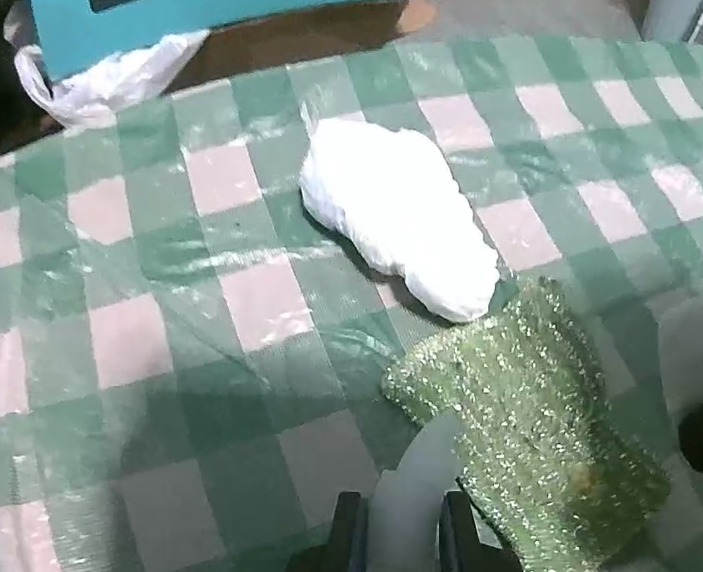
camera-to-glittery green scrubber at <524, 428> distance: 0.17 m
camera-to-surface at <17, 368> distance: 0.17 m
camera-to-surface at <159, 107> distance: 0.23 m
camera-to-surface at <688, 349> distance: 0.11 m
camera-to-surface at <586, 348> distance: 0.18 m
